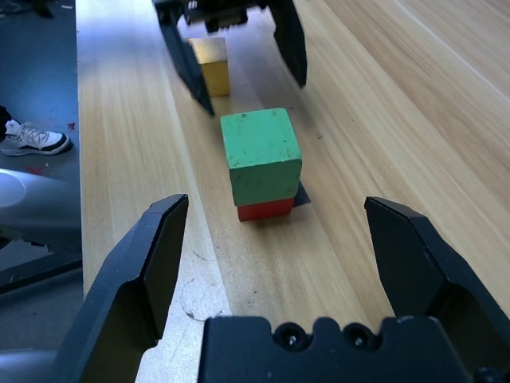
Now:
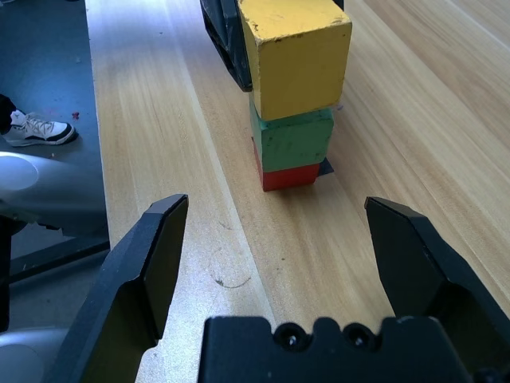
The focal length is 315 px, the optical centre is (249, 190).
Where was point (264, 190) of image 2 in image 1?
[240, 220]
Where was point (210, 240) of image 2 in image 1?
[184, 271]
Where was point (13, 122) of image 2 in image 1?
[8, 132]
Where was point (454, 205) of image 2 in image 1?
hidden
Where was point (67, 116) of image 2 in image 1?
[62, 127]
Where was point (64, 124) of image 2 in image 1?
[59, 135]
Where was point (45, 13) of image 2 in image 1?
[45, 25]
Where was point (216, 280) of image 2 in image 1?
[187, 313]
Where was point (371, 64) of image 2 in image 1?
[353, 93]
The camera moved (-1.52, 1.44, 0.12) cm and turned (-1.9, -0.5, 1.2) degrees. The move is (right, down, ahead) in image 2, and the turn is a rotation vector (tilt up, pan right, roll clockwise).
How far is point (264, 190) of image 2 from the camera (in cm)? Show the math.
Match in image 1: (240, 220)
Lens distortion: small
With the camera's turn undone = (240, 220) rotated by (1.9, 0.5, -1.2) degrees = (243, 210)
Shift in x = 243 − 264 = -21 px
Pixels from centre = 243 − 249 = -6 px
Depth = (focal length × move right − pixels from centre × move ahead) / shift = (315 × (-1.52) − (-6) × 0.12) / (-21) = (-478.8 − (-0.72)) / (-21) = -478.08 / (-21) = 22.8 cm
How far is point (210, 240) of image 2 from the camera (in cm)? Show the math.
Match in image 1: (184, 271)
Lens distortion: small
With the camera's turn undone = (184, 271) rotated by (1.9, 0.5, -1.2) degrees = (189, 261)
Shift in x = 189 − 210 = -21 px
Pixels from centre = 189 − 249 = -60 px
Depth = (focal length × move right − pixels from centre × move ahead) / shift = (315 × (-1.52) − (-60) × 0.12) / (-21) = (-478.8 − (-7.2)) / (-21) = -471.6 / (-21) = 22.5 cm
